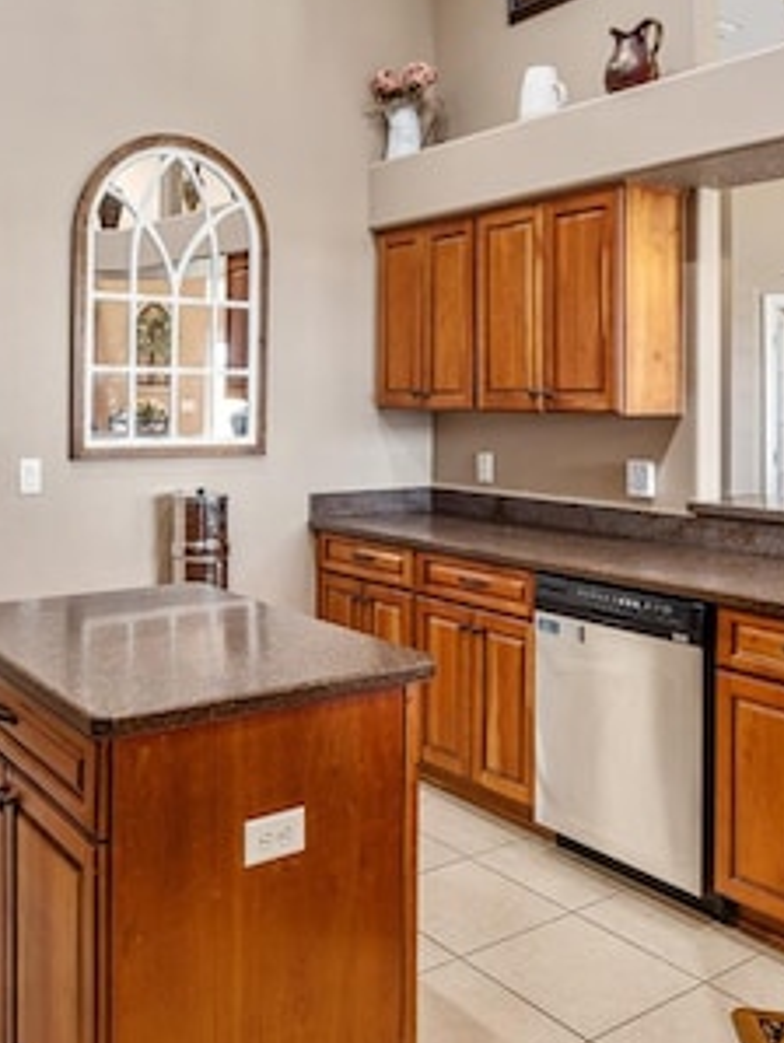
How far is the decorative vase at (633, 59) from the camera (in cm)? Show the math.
Edge pixels: (641, 18), (641, 85)
Actual span ≈ 22.6 cm
Span in the image = 85 − 18 = 67 px
Focal length ≈ 1070 px
Distance from the camera = focal length × actual span / span in the image = 1070 × 22.6 / 67 = 360.9 cm
